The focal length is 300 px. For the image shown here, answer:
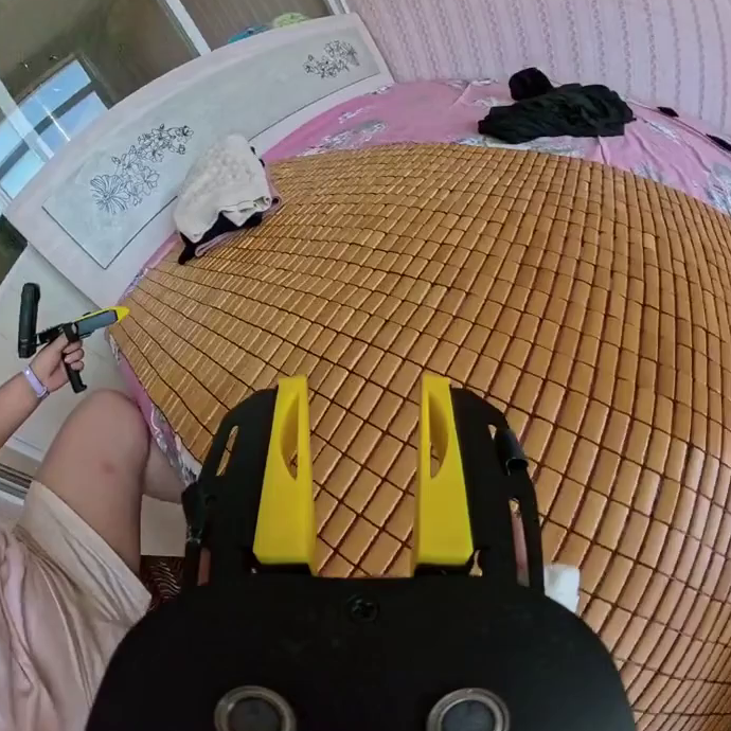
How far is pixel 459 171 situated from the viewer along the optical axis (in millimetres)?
434

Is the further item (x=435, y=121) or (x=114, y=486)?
(x=435, y=121)

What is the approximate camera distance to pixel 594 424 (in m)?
0.19

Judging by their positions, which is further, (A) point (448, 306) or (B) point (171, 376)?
(B) point (171, 376)

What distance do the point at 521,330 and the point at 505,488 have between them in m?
0.22

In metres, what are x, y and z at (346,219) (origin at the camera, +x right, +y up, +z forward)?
(-0.029, 0.227, 0.434)

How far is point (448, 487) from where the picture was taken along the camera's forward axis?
0.07 metres

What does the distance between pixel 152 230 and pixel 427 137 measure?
769 millimetres

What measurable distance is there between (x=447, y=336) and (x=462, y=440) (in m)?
0.20

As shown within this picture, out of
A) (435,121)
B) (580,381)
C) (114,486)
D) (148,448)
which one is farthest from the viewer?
(435,121)

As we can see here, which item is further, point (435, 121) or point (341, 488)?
point (435, 121)

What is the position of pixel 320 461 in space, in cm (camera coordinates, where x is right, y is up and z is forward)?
(-3.9, -8.2, 24.4)

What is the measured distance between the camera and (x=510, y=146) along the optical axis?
1.457 ft

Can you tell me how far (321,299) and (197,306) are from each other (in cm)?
25.0

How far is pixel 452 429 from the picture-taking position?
8.6 centimetres

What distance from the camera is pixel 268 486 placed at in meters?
0.07

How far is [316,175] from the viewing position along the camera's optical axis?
0.60 m

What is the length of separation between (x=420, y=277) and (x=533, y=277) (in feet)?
0.41

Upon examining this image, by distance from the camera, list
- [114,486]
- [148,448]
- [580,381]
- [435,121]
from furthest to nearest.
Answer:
[435,121]
[148,448]
[114,486]
[580,381]

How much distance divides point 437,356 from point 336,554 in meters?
0.19

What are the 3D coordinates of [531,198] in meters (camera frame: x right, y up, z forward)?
(0.233, 0.236, 0.345)

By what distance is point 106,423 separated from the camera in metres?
0.35

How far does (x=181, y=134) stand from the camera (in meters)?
0.62
